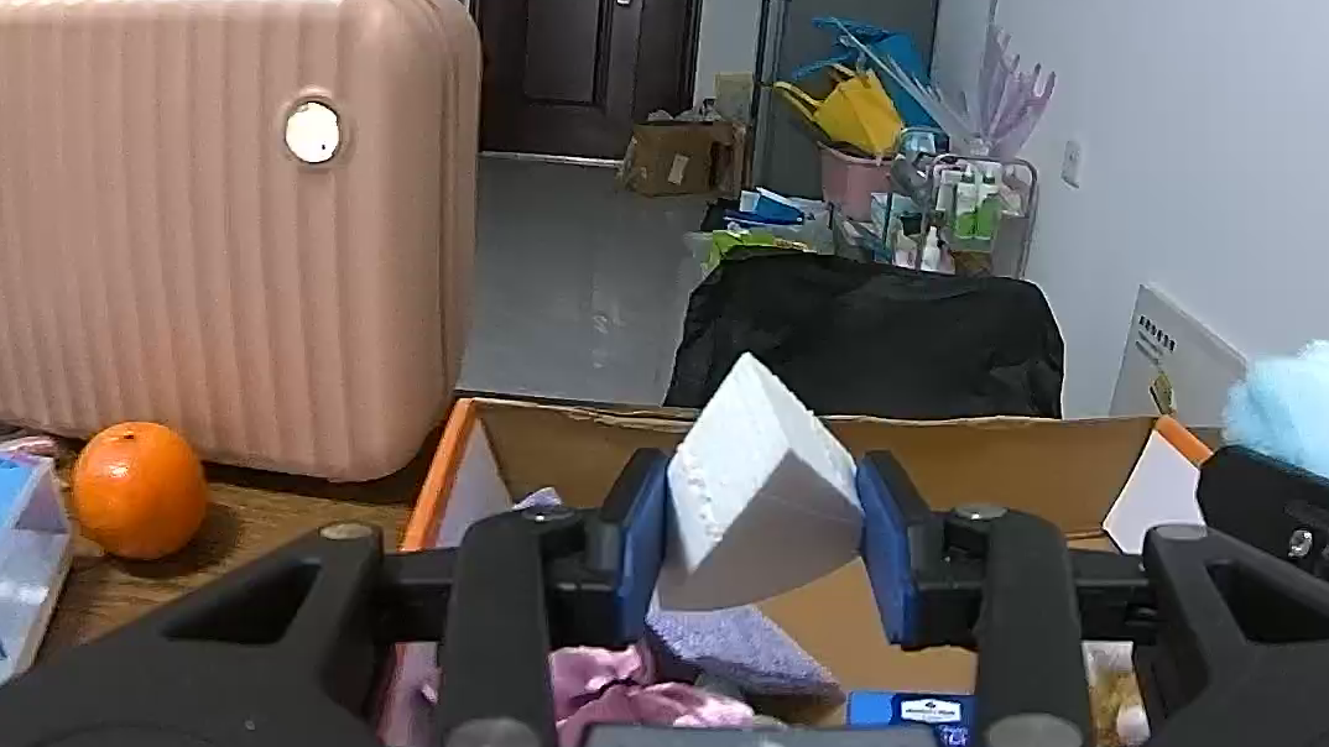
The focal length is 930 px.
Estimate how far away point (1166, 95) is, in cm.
144.1
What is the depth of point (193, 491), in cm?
32.7
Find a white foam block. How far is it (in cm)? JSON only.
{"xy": [761, 490], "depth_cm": 12.5}
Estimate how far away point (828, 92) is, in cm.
272.8
